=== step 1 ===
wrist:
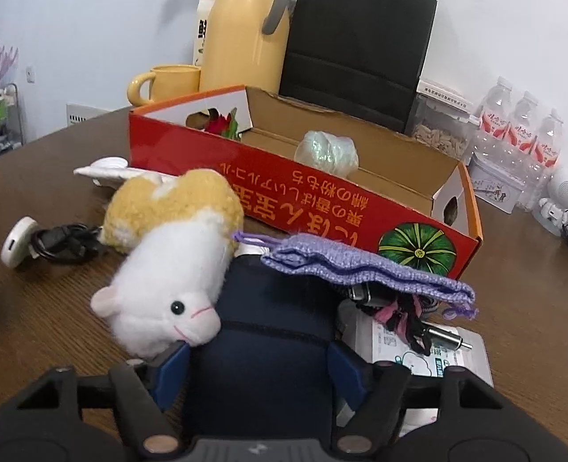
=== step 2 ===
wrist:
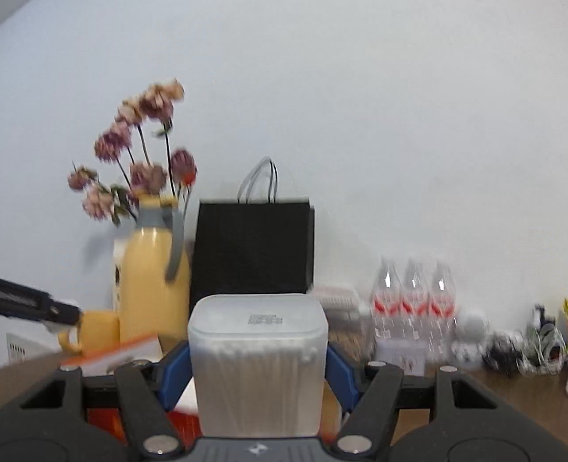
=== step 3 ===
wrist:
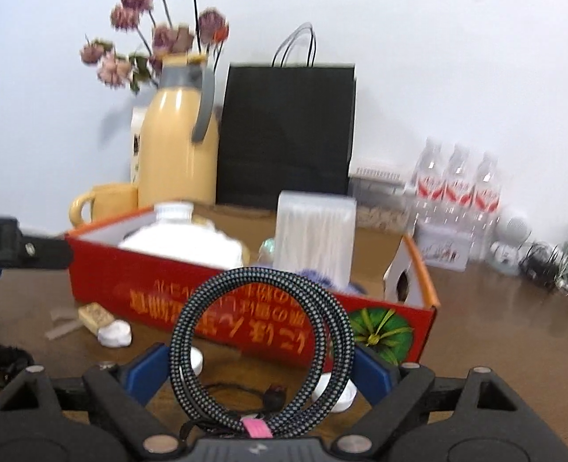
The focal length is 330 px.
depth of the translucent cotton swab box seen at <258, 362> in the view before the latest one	10.5 cm
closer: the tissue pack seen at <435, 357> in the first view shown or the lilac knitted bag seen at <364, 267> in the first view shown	the lilac knitted bag
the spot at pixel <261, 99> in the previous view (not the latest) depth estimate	79.4 cm
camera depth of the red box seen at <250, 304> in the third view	22.8 cm
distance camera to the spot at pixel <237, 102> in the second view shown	80.7 cm
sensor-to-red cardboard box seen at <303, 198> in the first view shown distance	25.0 cm
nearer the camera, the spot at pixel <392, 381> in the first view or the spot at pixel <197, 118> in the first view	the spot at pixel <392, 381> in the first view
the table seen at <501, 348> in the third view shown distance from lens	28.1 cm
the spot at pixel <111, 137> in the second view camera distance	60.8 cm
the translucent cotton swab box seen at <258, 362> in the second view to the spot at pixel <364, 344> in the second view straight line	55.0 cm
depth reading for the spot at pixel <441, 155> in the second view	68.9 cm
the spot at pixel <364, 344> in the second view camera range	60.0 cm
